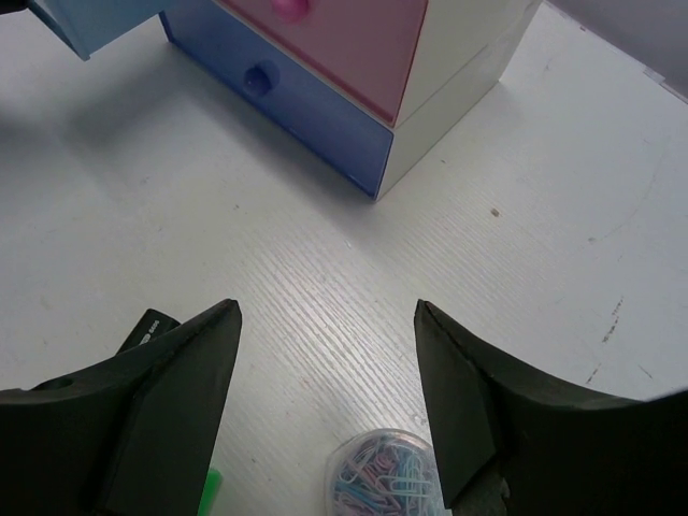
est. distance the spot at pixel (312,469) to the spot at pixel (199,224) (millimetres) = 174
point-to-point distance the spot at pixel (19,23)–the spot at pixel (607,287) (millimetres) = 506
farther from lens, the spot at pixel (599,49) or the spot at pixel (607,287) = spot at pixel (599,49)
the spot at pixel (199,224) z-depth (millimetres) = 290
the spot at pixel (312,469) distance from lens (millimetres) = 238
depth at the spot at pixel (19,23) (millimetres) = 347
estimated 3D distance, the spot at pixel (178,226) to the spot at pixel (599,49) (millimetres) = 401
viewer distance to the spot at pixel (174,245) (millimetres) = 283
